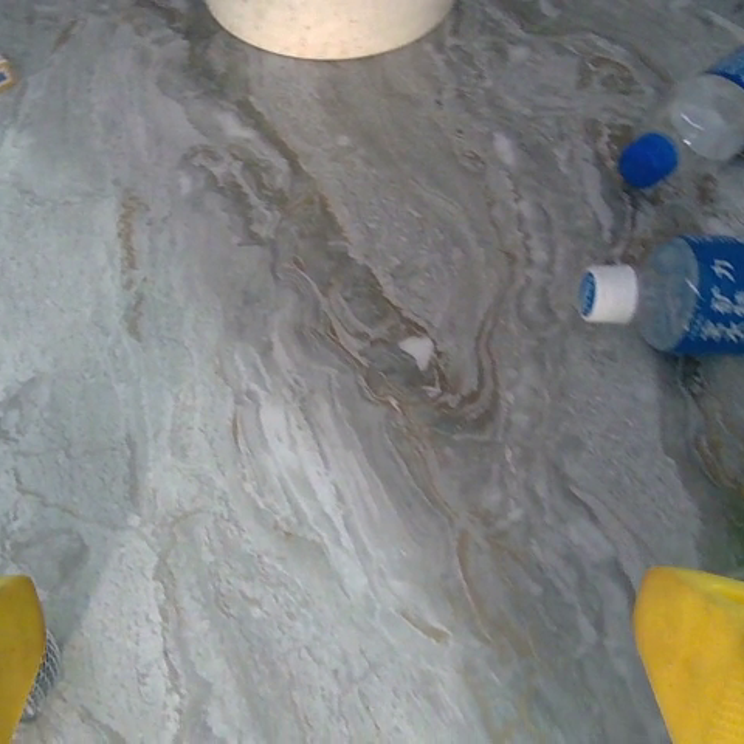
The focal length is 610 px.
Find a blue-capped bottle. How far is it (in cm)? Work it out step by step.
Location: (706, 123)
Endpoints: (683, 81), (729, 158)
Span in pixels = √((729 - 683)² + (158 - 81)²) = 90 px
True span ≈ 5.9 cm
Depth = focal length × true span / span in pixels = 610 × 5.9 / 90 = 40.0 cm
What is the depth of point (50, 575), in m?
0.292
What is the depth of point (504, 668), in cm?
27.0
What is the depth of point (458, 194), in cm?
40.6
